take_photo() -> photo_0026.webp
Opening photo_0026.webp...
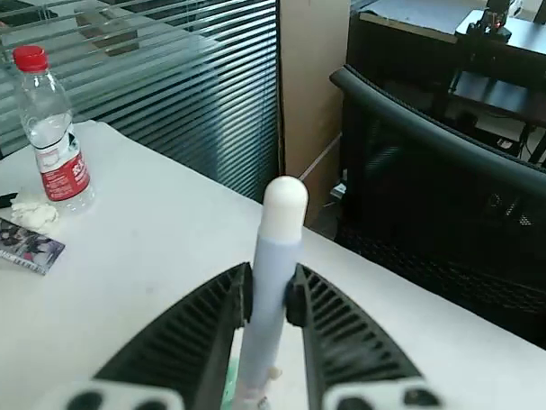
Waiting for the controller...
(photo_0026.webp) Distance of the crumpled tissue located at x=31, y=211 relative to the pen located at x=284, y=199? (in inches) 19.6
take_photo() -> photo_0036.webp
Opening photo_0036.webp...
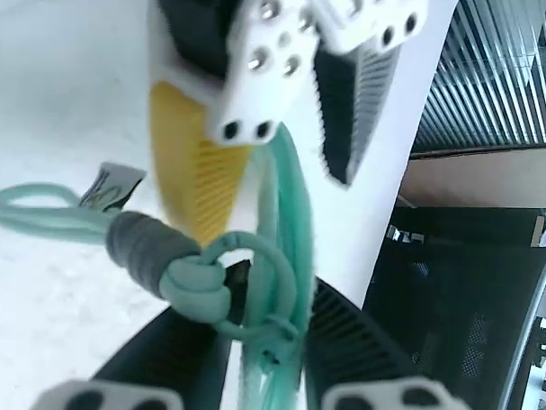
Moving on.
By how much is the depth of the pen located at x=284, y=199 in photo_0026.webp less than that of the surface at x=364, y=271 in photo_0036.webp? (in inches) 18.7
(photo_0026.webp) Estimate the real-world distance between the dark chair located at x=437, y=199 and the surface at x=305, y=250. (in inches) 8.4
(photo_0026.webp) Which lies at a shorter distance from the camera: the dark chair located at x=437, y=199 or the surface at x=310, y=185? dark chair located at x=437, y=199
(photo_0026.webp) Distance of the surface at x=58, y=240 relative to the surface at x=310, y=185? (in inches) 40.3
